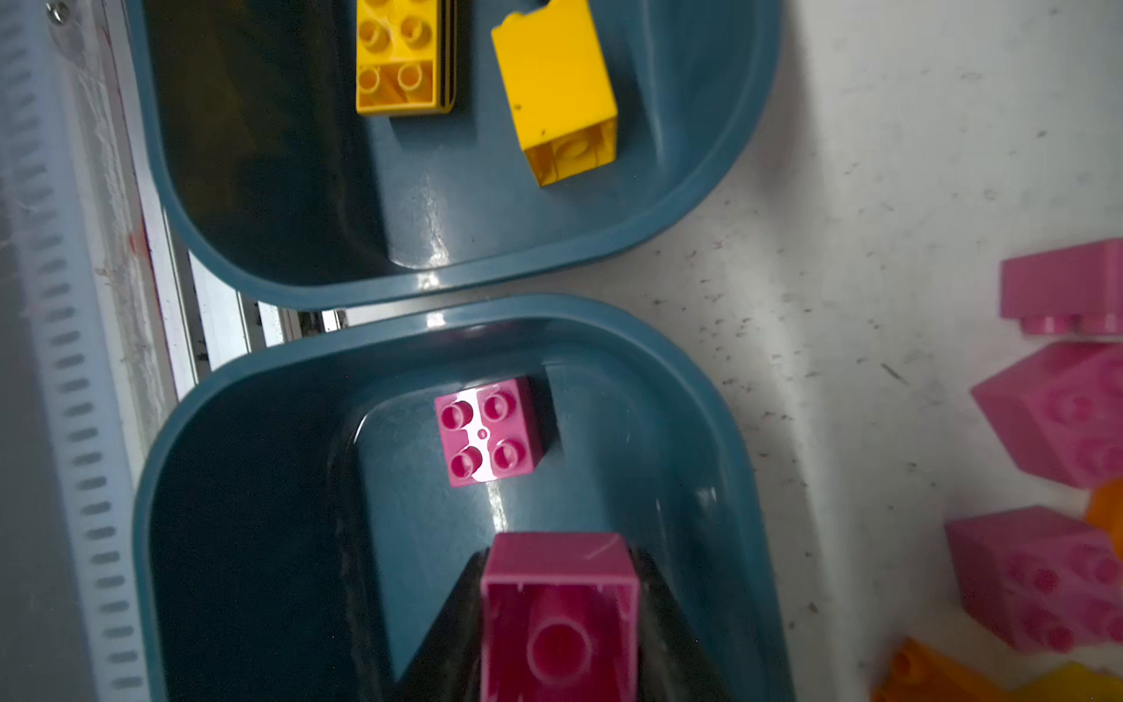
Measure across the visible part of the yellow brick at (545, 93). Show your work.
Physical span ≈ 3.2 cm
Endpoints: (509, 103), (608, 76)
Span in the image = sqrt((608 - 509)^2 + (103 - 76)^2) = 103 px
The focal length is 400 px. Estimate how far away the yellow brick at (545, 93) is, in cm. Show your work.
Distance from the camera = focal length * physical span / span in the image = 400 * 3.2 / 103 = 12.4 cm
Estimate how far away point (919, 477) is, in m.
0.143
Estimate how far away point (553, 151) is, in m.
0.137
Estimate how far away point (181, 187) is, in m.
0.106
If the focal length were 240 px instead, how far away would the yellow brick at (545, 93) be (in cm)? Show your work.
Distance from the camera = focal length * physical span / span in the image = 240 * 3.2 / 103 = 7.5 cm
